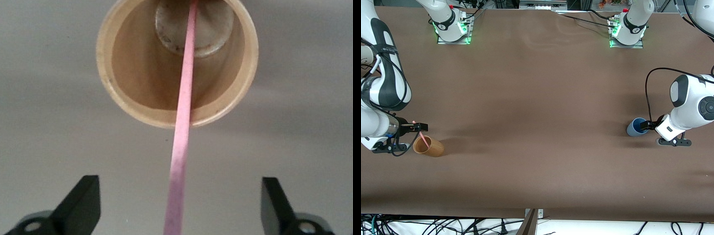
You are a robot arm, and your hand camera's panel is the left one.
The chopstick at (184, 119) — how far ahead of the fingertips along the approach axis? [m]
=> 0.009 m
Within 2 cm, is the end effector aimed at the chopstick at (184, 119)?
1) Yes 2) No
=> 2) No
